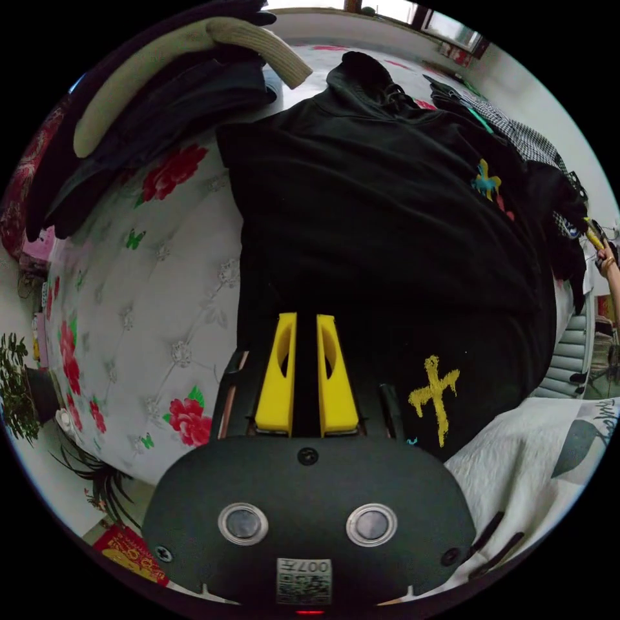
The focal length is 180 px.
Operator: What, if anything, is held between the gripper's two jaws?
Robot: Nothing is clearly held
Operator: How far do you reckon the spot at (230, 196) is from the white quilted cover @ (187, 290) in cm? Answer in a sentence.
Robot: Taking depth into account, the spot at (230, 196) and the white quilted cover @ (187, 290) are 14.6 centimetres apart.
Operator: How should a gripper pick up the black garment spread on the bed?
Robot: Pinch an edge and lift gently
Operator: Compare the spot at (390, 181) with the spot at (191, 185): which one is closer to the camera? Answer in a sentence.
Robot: Between the spot at (390, 181) and the spot at (191, 185), the one more in the foreground is the spot at (390, 181).
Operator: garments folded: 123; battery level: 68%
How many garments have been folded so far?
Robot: 123 garments
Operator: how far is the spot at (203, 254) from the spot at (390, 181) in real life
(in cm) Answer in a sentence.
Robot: Measured in 3D, the distance from the spot at (390, 181) to the spot at (203, 254) is 25.6 centimetres.
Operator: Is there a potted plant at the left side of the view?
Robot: Yes, there is a leafy potted plant on the left.
